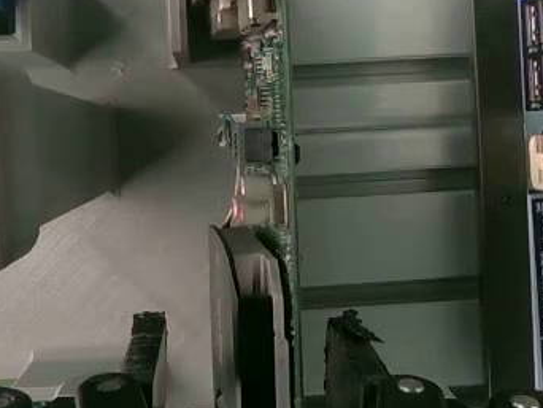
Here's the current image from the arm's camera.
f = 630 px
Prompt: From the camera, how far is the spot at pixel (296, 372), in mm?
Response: 149 mm.

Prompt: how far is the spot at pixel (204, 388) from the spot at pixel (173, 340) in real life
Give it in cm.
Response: 2.0 cm.

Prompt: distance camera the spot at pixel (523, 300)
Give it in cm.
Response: 22.1 cm.

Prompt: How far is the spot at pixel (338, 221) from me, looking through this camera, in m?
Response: 0.230 m.

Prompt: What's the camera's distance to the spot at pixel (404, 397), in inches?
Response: 4.1 in.

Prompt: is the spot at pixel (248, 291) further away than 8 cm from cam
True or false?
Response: True.

